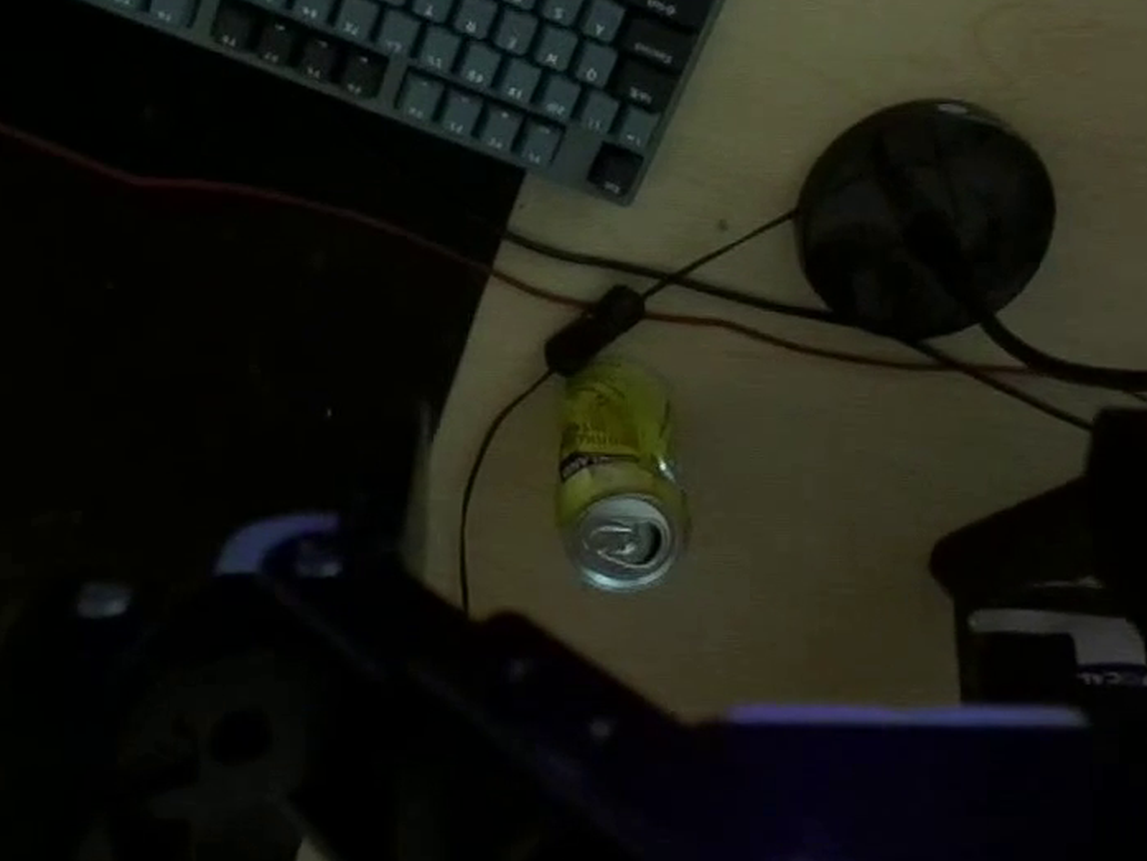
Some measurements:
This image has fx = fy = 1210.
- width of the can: 53mm
